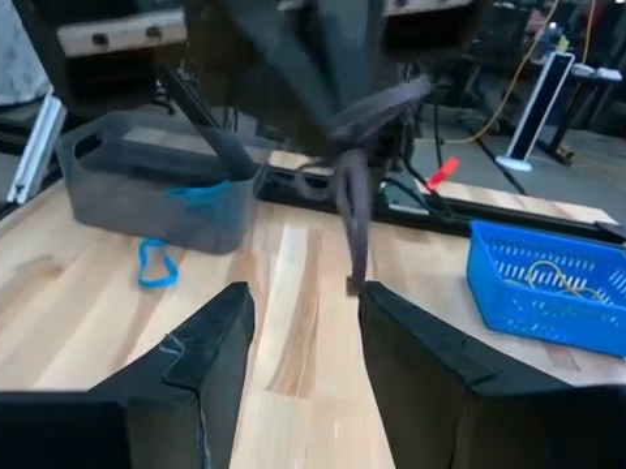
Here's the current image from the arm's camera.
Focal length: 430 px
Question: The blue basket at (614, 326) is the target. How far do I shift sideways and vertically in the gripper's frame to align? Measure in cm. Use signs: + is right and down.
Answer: +26.8, +13.6

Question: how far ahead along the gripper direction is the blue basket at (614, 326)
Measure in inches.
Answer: 7.7

